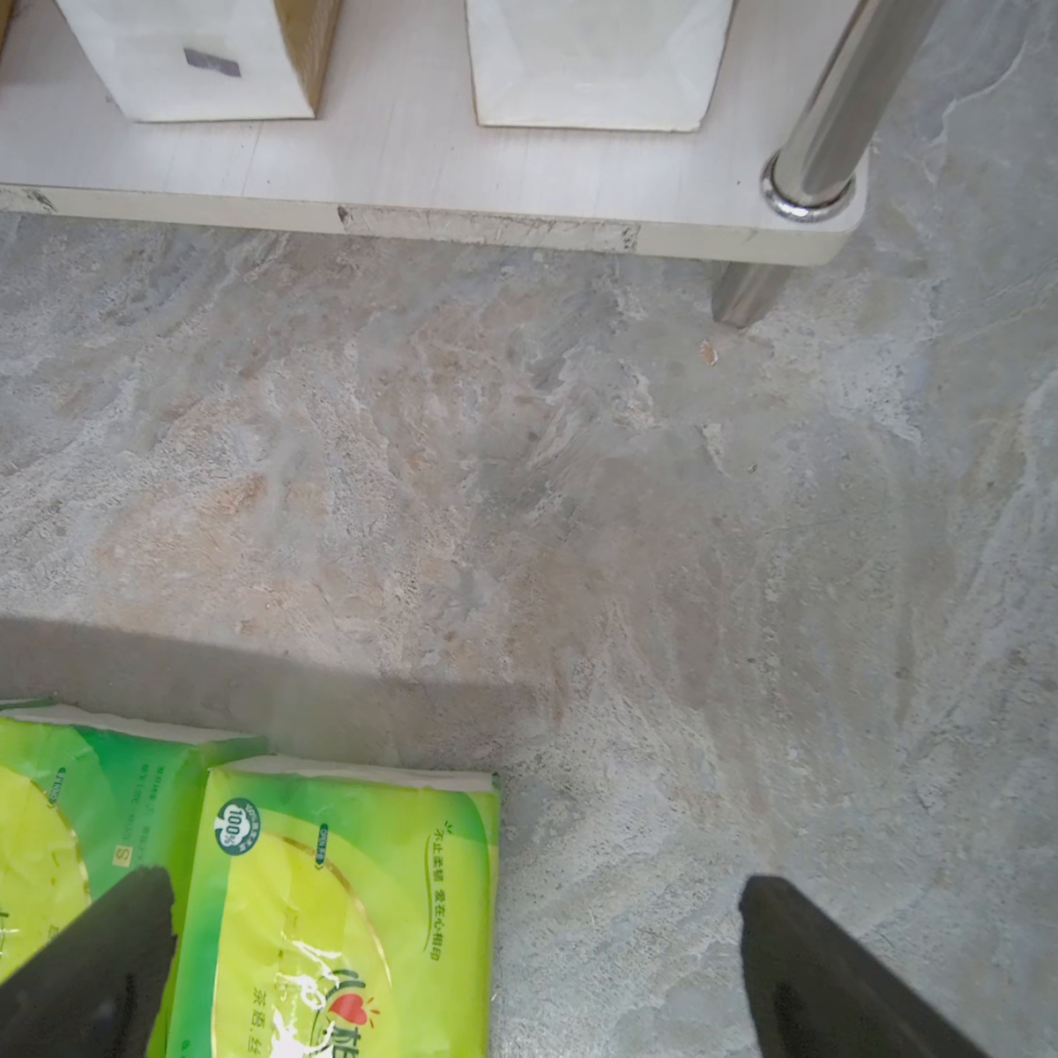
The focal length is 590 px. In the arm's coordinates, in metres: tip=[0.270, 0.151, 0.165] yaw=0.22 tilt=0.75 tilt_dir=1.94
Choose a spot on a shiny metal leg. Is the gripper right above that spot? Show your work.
Shiny metal leg: at (751, 284)
Where the gripper would land: (495, 821)
Offset right in the image ≈ 0.108 m
Offset up in the image ≈ 0.196 m
Image right, in the arm's axes = (cos(yaw), sin(yaw)) = (cos(0.22), sin(0.22)) = (0.976, 0.218)
Image up, in the arm's axes = (-sin(yaw), cos(yaw)) = (-0.218, 0.976)
Move = offset right · image right + offset up · image up = 0.108 · (0.976, 0.218) + 0.196 · (-0.218, 0.976) = (0.063, 0.215) m
Target = tip + move = (0.270, 0.151) + (0.063, 0.215) = (0.333, 0.366) m
Length of the move = √(0.063² + 0.215²) = 0.224 m
Lined up (within 0.02 m)? 0.224 ≥ 0.02, so no
